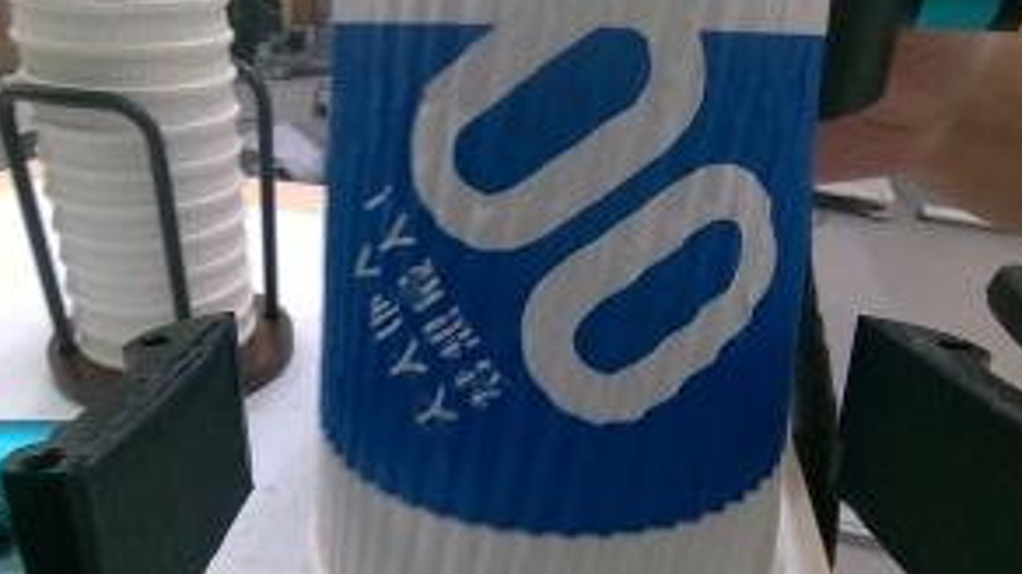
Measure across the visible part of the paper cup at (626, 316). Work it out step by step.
True size ≈ 5.4 cm
Edge pixels: (328, 304), (796, 323)
Apparent size = √((796 - 328)² + (323 - 304)²) = 468 px
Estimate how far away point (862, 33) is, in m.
0.09
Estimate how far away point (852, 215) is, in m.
2.62
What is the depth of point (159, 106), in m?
0.27
